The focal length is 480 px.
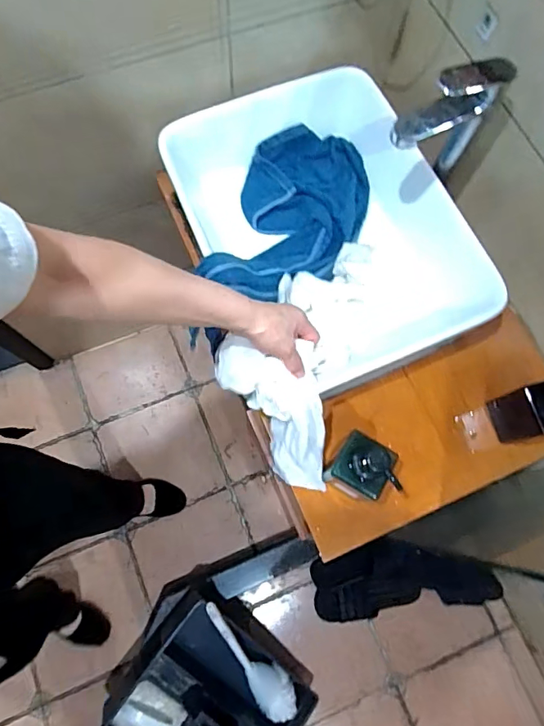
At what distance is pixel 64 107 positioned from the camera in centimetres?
65.1

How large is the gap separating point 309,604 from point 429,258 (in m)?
0.955

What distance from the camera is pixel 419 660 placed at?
1.215 metres

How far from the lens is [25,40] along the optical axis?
1.796ft

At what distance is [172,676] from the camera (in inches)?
42.13

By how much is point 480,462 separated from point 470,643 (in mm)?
761

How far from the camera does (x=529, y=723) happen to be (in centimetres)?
116.7

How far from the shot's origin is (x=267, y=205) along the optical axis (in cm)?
78.5

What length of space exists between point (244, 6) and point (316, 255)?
0.352 m

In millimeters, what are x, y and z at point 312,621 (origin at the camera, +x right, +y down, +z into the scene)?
(102, 657, 1251)

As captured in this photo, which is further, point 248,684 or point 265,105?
point 248,684

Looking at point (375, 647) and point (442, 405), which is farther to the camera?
point (375, 647)

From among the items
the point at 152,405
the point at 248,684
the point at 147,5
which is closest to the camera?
the point at 147,5

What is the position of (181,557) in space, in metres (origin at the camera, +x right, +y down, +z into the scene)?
(-0.235, 0.504, 1.267)

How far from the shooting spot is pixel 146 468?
1309 mm

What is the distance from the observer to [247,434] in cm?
134.4

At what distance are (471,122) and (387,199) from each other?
18.9cm

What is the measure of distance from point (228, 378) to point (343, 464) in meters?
0.182

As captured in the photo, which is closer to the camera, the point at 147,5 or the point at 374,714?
the point at 147,5

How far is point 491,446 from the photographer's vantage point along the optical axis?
2.368ft

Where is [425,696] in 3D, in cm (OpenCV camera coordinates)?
(37.3, 81.0, 120.4)

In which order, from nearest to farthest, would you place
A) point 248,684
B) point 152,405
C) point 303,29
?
point 303,29
point 248,684
point 152,405

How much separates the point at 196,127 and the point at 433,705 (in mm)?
1376
